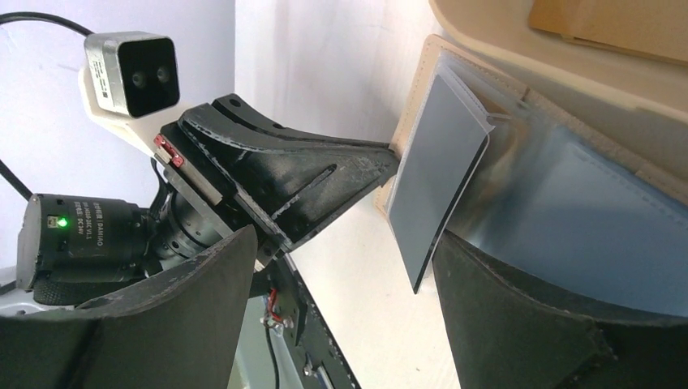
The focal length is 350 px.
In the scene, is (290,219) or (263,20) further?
(263,20)

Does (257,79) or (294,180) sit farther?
(257,79)

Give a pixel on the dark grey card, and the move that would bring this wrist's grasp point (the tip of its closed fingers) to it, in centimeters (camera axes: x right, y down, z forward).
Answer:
(442, 155), offset (4.0, -3.3, -0.8)

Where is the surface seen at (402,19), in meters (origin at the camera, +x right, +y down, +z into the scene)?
(0.029, -0.091, 0.181)

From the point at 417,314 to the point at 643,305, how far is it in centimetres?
11.9

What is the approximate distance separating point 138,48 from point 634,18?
21.9 cm

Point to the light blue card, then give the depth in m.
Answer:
(584, 220), 0.111 m

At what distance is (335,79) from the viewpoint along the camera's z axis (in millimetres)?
255

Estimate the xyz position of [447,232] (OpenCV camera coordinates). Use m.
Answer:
(0.038, 0.014, 0.134)

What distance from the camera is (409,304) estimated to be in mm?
208

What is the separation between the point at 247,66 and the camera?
466mm

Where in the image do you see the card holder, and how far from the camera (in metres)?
[414,90], 0.178 metres

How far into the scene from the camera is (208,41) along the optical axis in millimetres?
546

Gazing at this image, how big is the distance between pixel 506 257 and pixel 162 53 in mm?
215

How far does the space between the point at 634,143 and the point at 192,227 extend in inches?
8.58

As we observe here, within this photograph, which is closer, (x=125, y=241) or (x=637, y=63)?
(x=637, y=63)

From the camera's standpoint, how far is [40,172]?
54.1 cm

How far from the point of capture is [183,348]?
82mm

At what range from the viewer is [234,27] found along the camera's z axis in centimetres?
54.9

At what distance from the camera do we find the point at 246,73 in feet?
1.562
